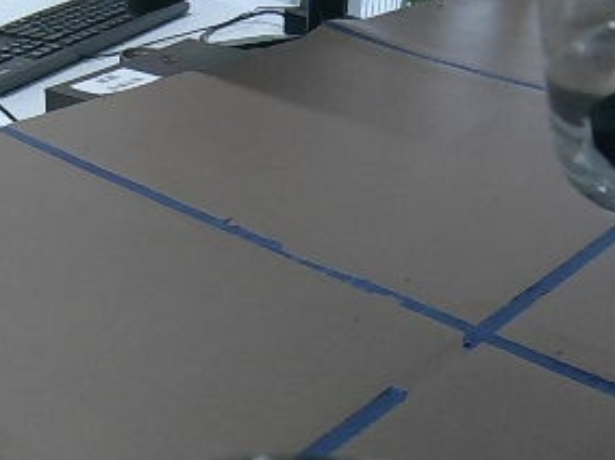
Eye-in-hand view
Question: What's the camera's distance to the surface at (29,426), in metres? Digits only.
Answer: 0.420

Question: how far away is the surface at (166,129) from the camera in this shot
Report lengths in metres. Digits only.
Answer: 0.753

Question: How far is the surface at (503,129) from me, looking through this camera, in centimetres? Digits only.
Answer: 80.3

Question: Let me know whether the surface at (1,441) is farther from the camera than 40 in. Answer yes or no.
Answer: No.

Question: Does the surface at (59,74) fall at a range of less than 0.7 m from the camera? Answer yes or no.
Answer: No.

